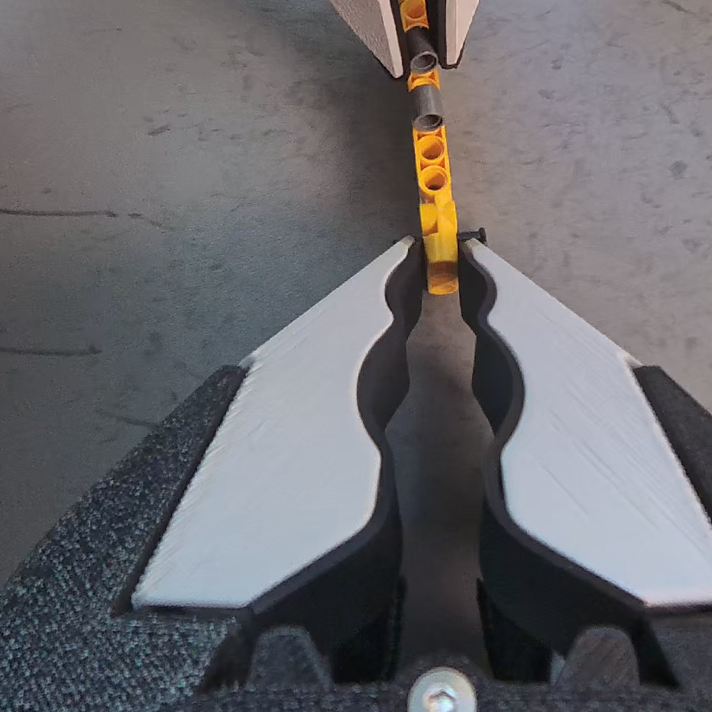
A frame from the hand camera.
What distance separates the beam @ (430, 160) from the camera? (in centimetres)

Approximately 13.8 centimetres

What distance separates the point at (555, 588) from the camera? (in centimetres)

Approximately 6.8 centimetres

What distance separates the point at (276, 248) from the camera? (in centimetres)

Approximately 16.5 centimetres

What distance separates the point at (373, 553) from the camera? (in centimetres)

Approximately 7.2 centimetres

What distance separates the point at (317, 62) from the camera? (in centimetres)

Approximately 17.6 centimetres

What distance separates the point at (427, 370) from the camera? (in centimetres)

Approximately 15.2 centimetres

